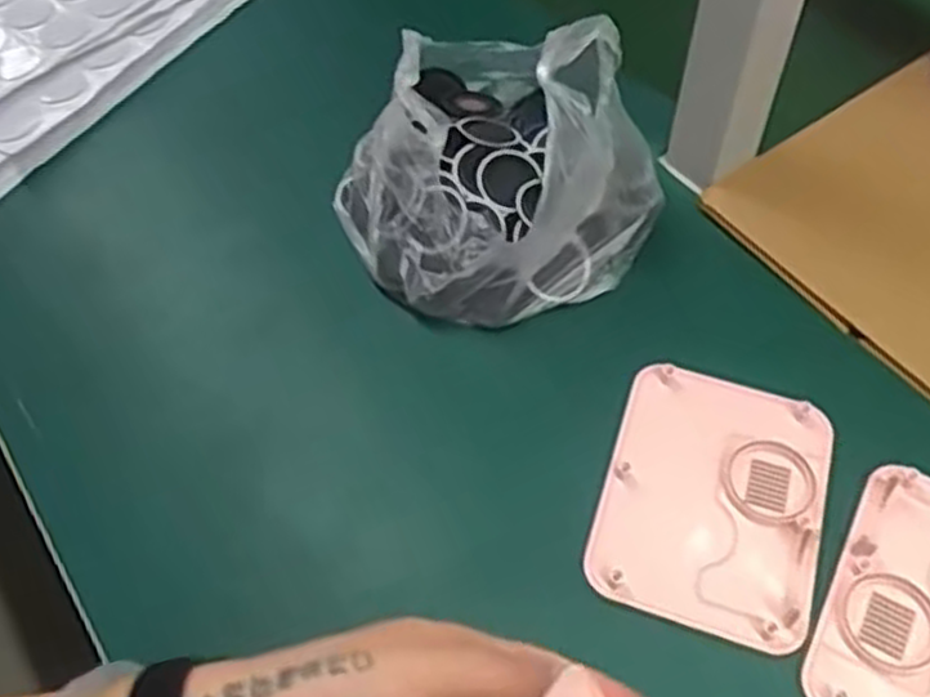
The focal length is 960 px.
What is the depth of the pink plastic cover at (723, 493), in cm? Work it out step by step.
Opposite edges: (750, 387), (684, 627)
Physical size ≈ 11.6 cm
Size in pixels = √((750 − 684)² + (627 − 387)²) = 249 px
Distance = focal length × physical size ÷ size in pixels = 960 × 11.6 ÷ 249 = 44.7 cm
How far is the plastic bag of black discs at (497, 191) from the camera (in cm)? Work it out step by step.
Opposite edges: (334, 193), (663, 191)
Physical size ≈ 18.4 cm
Size in pixels = √((663 − 334)² + (193 − 191)²) = 329 px
Distance = focal length × physical size ÷ size in pixels = 960 × 18.4 ÷ 329 = 53.7 cm
